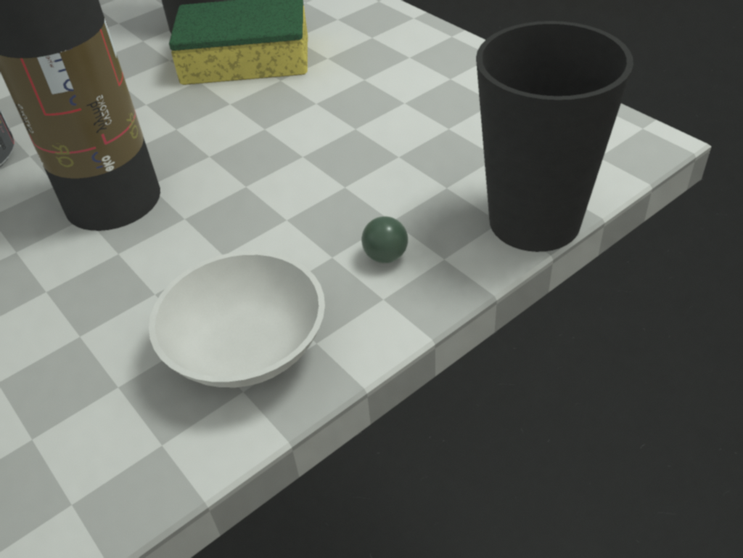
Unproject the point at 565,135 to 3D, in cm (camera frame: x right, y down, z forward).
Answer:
(9.1, -6.8, 36.1)

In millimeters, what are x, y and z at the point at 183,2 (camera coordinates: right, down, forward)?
(-147, -217, 603)

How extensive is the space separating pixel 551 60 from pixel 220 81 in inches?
10.65

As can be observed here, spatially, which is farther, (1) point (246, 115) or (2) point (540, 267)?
(1) point (246, 115)

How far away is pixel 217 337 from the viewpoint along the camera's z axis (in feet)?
1.287

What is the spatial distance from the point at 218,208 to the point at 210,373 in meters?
0.134

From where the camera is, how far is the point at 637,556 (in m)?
1.042

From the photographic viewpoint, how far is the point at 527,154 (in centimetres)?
37.5

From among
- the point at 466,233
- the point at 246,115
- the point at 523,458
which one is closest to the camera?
the point at 466,233

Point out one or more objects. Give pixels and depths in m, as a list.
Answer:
- sponge (239,41): 0.553 m
- ball (384,239): 0.410 m

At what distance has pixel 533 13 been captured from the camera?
214.3cm

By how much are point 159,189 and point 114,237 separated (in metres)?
0.047

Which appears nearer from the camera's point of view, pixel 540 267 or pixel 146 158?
pixel 540 267

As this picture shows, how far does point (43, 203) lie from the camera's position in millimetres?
487

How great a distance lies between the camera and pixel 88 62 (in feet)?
1.302

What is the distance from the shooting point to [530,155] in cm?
37.5

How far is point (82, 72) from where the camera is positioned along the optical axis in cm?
39.7
